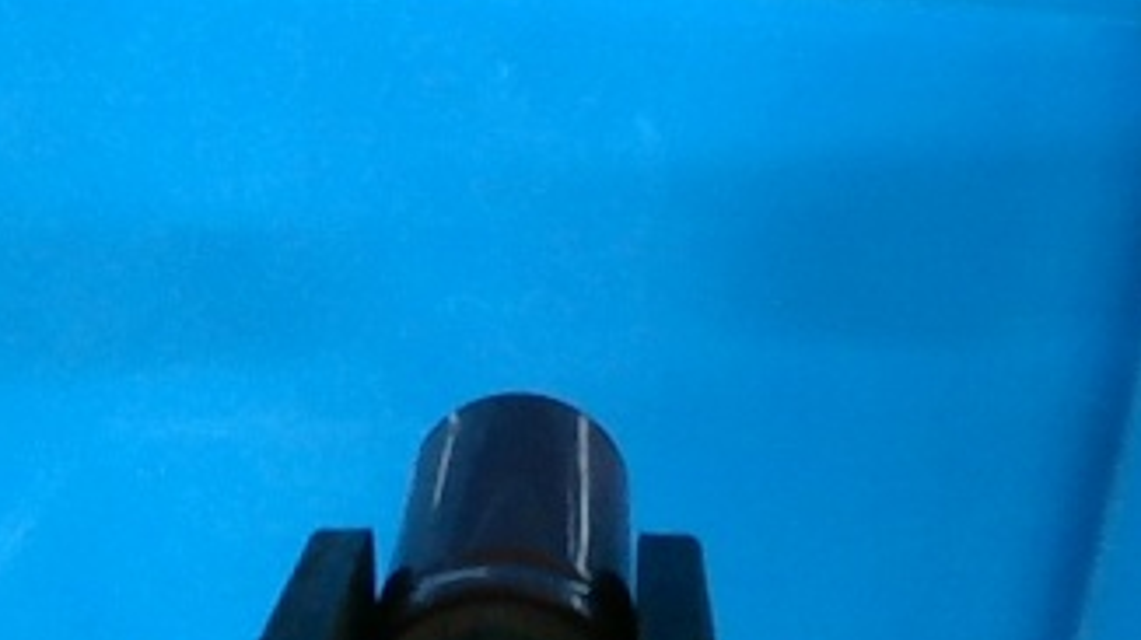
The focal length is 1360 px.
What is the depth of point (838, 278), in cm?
27.3
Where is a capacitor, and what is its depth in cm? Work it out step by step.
Location: (502, 596)
Opposite edges: (379, 608), (631, 608)
Size in the image = 631 − 379 = 252 px
Physical size ≈ 2.7 cm
Distance = focal length × physical size / size in the image = 1360 × 2.7 / 252 = 14.6 cm
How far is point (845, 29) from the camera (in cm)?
25.6
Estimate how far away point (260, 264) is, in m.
0.278
